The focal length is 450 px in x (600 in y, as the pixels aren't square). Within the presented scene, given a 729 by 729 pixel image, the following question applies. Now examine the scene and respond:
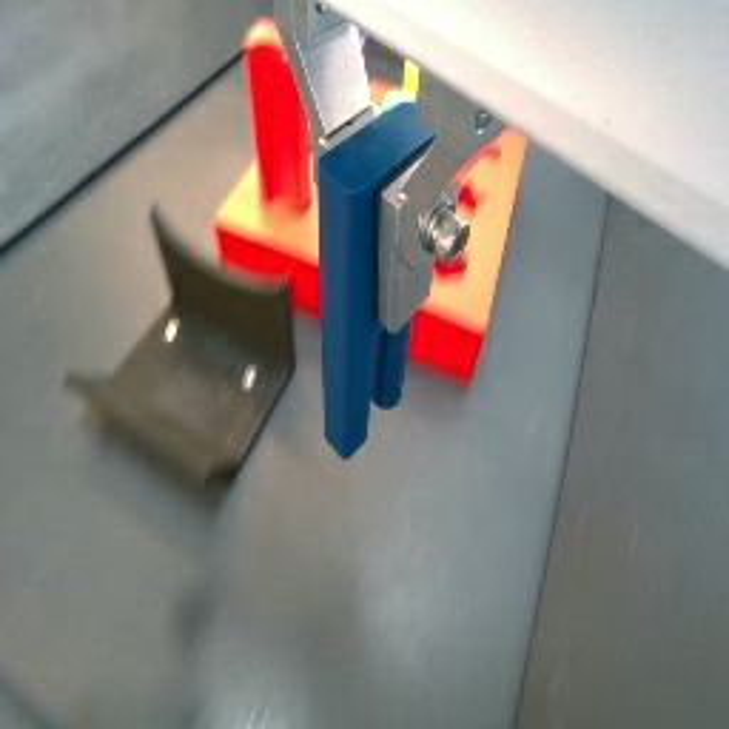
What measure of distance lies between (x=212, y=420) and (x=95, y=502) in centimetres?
8.5

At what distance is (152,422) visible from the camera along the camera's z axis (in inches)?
11.70

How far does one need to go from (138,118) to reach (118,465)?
336mm

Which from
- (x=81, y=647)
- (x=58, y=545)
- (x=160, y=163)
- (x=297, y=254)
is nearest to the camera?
(x=81, y=647)

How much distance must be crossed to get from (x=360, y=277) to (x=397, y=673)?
0.657 feet

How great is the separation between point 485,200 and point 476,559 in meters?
0.234

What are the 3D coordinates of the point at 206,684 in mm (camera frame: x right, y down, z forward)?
(-84, 136, 249)

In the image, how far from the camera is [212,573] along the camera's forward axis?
0.279 m

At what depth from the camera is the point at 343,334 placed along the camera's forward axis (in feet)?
0.472

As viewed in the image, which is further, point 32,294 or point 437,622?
point 32,294

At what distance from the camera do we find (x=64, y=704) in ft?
0.791

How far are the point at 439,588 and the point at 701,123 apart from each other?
25.9 cm

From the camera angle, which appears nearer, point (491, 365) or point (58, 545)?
point (58, 545)

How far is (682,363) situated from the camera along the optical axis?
0.297 metres

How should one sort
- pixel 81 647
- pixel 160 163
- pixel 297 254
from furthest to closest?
pixel 160 163 → pixel 297 254 → pixel 81 647

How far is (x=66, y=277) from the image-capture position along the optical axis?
1.301 ft

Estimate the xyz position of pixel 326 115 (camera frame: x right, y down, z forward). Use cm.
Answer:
(-0.8, -5.2, 12.4)

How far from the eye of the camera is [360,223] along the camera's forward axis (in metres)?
0.119

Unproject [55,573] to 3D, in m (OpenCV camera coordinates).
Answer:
(-0.187, 0.098, 0.274)

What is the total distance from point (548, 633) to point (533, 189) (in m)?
0.366

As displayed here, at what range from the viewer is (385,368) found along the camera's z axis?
185mm

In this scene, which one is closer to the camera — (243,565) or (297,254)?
(243,565)

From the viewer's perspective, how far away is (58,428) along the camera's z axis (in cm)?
32.2
